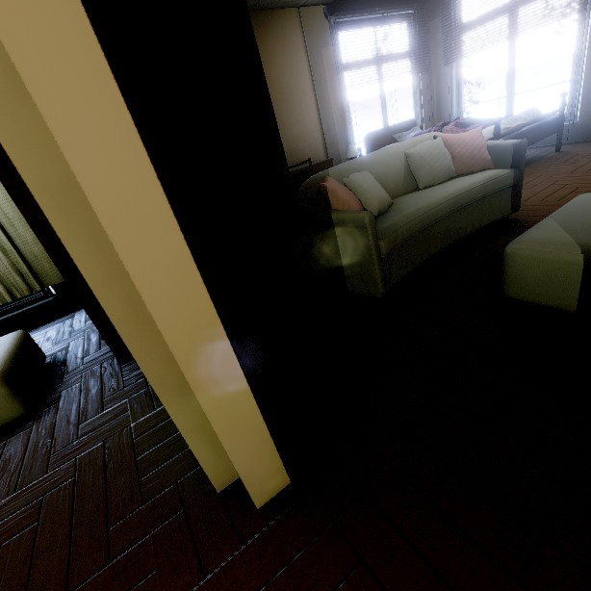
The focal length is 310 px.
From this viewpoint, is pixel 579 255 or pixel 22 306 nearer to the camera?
pixel 579 255

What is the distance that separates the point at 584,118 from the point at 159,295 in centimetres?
667

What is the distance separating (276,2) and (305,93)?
1113 mm

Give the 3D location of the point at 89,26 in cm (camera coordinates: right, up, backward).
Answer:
(-39, 51, -58)

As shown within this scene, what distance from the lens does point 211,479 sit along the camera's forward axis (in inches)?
47.5

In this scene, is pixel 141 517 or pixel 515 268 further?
pixel 515 268

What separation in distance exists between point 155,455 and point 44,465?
2.25ft

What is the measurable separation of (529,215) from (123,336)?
343 centimetres

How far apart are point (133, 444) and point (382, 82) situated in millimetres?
6571

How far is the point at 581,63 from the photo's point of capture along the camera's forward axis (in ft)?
14.7

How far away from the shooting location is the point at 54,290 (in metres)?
3.74

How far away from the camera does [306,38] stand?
4.64 meters

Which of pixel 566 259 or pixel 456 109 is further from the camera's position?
pixel 456 109

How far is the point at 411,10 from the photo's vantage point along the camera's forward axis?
5193 millimetres

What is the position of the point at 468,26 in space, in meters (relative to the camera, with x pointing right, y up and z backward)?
(2.90, 4.53, -5.25)

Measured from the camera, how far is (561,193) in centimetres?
313

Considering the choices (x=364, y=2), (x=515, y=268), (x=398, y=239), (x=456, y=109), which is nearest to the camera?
(x=515, y=268)

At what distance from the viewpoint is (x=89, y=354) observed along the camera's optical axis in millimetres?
2699

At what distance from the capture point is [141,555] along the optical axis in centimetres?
110

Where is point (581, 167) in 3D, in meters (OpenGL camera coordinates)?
(3.40, 1.53, -3.71)

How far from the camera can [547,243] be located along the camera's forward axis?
156 cm

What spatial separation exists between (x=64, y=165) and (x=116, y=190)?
8.3 inches

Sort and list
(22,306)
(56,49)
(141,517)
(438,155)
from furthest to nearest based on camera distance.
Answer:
(22,306) > (438,155) > (141,517) > (56,49)
